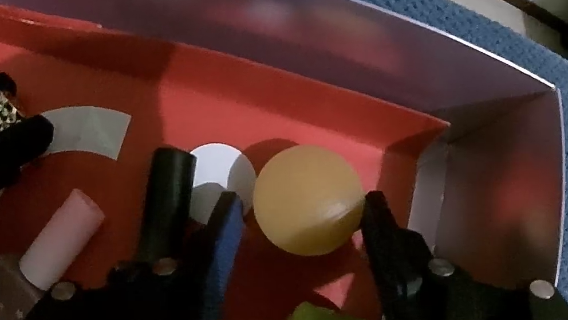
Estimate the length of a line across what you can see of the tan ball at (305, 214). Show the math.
Real size ≈ 3.7 cm
Edges: (297, 255), (319, 146)
Size in pixels = √((319 − 297)² + (255 − 146)²) = 111 px
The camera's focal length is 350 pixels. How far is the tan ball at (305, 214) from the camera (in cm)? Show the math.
Depth = focal length × real size / size in pixels = 350 × 3.7 / 111 = 11.7 cm
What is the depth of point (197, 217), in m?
0.125
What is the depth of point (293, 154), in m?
0.118
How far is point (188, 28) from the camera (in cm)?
11.4
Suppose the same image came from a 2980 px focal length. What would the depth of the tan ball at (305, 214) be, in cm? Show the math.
Depth = focal length × real size / size in pixels = 2980 × 3.7 / 111 = 99.3 cm
